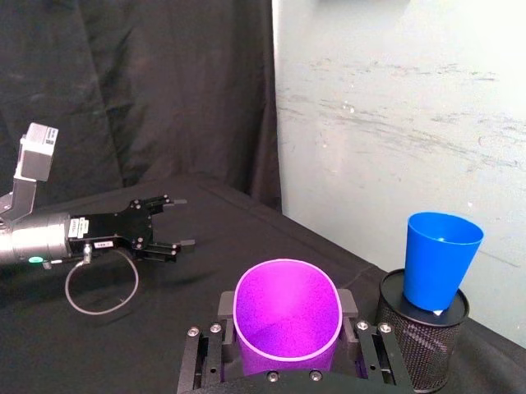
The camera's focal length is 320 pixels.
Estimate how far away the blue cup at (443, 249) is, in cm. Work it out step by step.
Actual size ~ 9.3 cm
Edges: (440, 309), (446, 214)
Apparent size = sqrt((446 - 440)**2 + (309 - 214)**2) = 95 px
Depth = focal length * actual size / apparent size = 320 * 9.3 / 95 = 31.3 cm
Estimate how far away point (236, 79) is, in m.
0.907
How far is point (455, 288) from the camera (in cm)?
29.8
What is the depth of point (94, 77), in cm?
70.8
